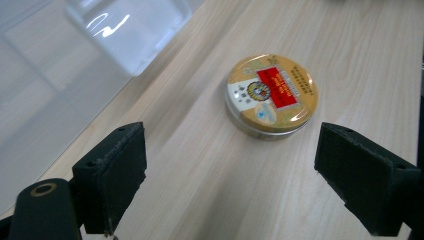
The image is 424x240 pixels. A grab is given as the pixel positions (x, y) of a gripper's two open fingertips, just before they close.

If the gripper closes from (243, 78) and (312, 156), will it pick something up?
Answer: No

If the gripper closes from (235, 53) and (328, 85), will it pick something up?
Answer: No

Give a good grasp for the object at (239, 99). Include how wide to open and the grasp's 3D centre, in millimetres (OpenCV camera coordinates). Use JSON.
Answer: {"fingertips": [[219, 78], [318, 124]], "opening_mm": 90, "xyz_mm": [46, -17, 182]}

